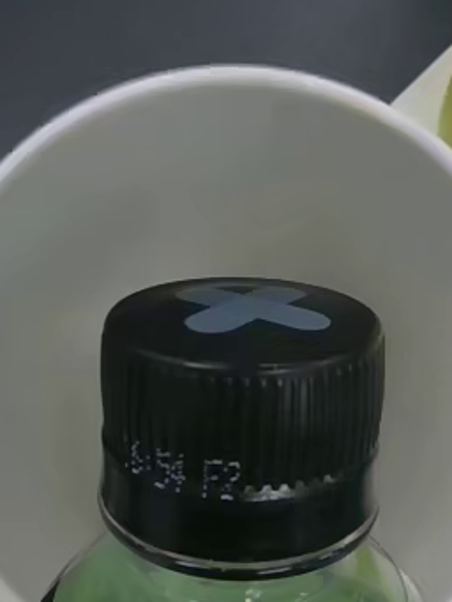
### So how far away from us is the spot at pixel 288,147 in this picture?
0.280 meters.

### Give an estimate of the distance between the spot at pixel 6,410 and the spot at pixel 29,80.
1.057 meters.

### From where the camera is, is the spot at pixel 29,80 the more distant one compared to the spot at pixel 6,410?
Yes.

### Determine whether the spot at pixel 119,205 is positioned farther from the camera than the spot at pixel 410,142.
Yes.

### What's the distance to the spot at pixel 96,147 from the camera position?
0.260 meters.

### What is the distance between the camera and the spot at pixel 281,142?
0.278 meters.

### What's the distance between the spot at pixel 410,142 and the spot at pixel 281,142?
0.053 meters.

